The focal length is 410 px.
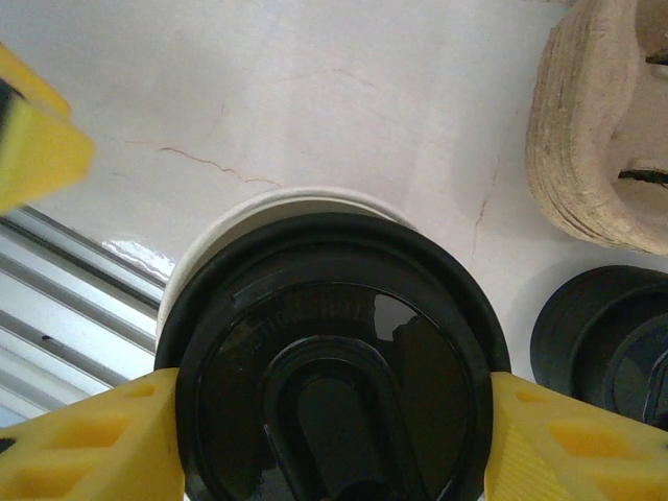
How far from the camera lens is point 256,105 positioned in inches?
8.39

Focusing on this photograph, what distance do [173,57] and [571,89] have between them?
18.6 cm

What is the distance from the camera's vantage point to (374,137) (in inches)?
8.36

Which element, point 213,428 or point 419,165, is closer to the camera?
point 213,428

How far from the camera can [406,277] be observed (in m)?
0.08

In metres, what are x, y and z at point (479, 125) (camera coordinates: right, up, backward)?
(0.076, 0.064, -0.210)

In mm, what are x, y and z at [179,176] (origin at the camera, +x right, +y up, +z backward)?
(-81, 39, -218)

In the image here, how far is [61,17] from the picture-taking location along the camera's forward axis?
0.696 feet

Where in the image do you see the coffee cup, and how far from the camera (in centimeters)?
[325, 344], 7.9 centimeters

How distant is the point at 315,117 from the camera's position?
21.3 centimetres

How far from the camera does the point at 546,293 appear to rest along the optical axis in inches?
8.52

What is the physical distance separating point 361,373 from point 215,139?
0.567 ft

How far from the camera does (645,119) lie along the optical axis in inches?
6.53

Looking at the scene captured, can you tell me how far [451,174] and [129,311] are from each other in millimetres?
189

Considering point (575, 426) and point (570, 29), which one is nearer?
point (575, 426)

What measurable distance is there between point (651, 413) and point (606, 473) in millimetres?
156

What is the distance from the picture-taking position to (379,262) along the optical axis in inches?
3.26

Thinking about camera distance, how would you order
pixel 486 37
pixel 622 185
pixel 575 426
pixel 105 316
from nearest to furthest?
1. pixel 575 426
2. pixel 622 185
3. pixel 486 37
4. pixel 105 316
